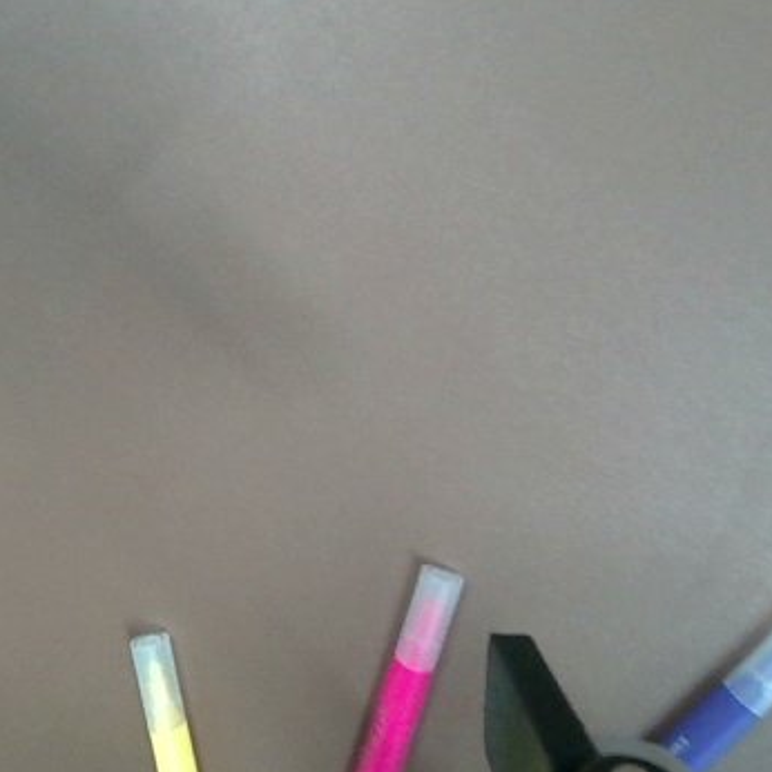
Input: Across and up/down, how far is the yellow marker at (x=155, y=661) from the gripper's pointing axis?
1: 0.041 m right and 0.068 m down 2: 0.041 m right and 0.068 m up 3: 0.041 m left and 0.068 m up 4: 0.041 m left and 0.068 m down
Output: 4
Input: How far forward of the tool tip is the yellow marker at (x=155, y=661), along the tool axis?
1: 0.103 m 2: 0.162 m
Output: 2
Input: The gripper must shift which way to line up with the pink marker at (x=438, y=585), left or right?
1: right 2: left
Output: 1
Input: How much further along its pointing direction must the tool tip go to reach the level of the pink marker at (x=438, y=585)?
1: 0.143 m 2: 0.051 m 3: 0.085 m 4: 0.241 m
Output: 1
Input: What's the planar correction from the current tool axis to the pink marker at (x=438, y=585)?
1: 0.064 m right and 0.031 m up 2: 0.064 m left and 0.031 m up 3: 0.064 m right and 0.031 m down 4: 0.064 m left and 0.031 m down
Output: 3
